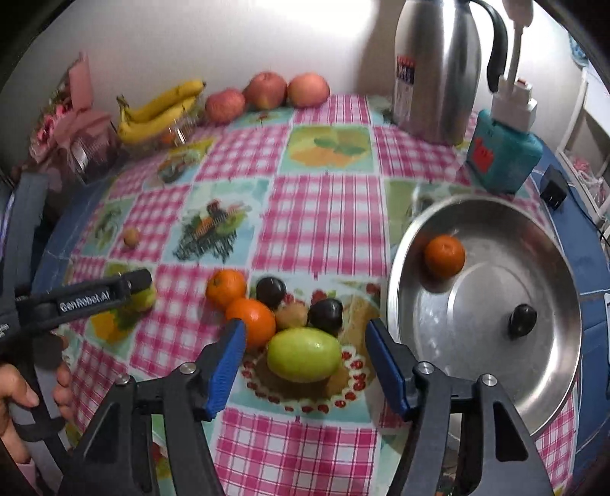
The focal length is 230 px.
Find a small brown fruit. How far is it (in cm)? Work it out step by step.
Pixel: (292, 315)
Edge pixels: (275, 317), (307, 312)
Size in the image = √((307 - 275)² + (317 - 312)²) = 32 px
True size ≈ 2.4 cm
Distance from the camera = focal length × true size / size in the image = 230 × 2.4 / 32 = 17.2 cm
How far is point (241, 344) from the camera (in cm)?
10.8
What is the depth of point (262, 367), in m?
0.171
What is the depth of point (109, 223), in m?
0.296
